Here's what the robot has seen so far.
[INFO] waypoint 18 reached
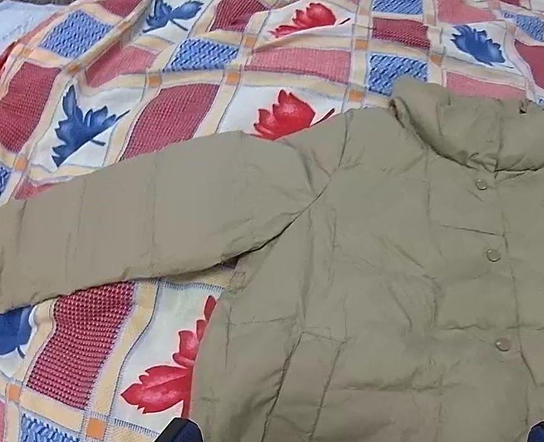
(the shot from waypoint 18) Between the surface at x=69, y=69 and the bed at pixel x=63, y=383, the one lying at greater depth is the surface at x=69, y=69.
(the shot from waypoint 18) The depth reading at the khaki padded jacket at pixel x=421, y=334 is 30.8 cm.
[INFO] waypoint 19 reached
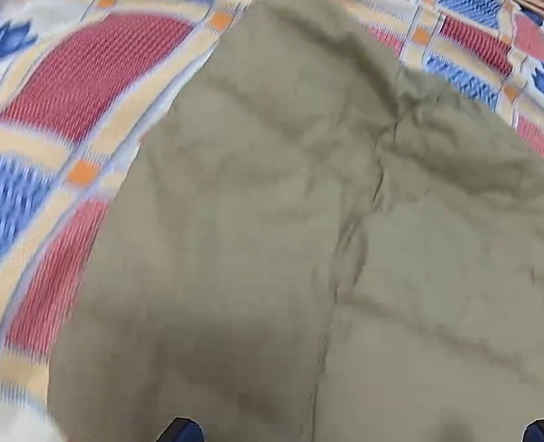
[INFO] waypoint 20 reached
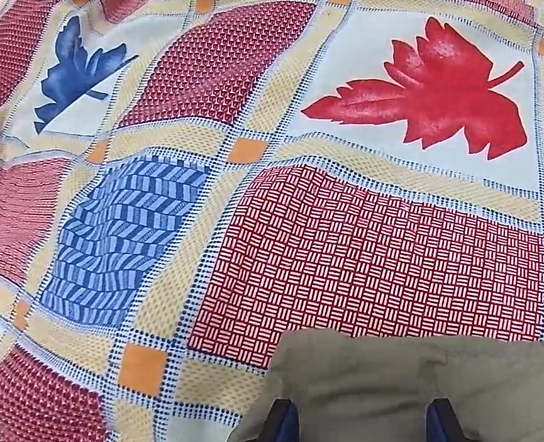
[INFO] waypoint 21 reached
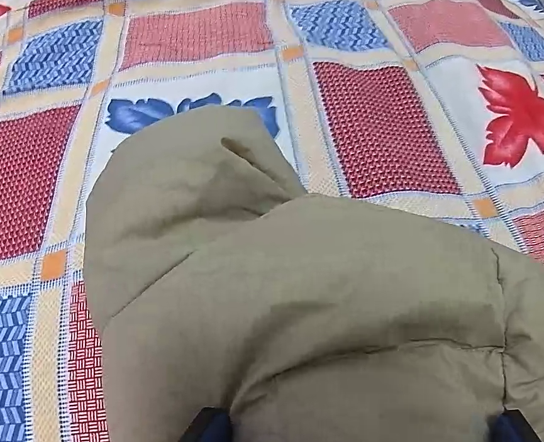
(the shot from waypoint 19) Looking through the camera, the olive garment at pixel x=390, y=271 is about 20.1 cm away.
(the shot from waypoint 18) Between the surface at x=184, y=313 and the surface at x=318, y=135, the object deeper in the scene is the surface at x=318, y=135.
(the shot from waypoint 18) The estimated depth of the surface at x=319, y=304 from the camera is 33.3 cm.
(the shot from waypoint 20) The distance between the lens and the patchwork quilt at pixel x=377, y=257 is 16.0 cm.
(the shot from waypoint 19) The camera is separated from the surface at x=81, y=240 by 19.7 cm.
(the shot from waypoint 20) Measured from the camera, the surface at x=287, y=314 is 15.1 cm away.
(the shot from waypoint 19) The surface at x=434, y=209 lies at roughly 23.4 cm from the camera.
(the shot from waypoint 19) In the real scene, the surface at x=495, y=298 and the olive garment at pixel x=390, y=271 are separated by 7.1 cm, point to point.
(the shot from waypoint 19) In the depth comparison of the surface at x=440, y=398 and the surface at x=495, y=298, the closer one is the surface at x=440, y=398.
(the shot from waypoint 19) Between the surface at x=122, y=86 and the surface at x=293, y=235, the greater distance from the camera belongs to the surface at x=122, y=86.
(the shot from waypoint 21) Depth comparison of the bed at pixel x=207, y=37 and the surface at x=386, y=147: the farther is the bed at pixel x=207, y=37.
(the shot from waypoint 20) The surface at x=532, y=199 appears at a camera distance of 17.3 cm.
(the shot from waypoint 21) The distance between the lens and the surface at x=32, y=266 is 21.3 cm.
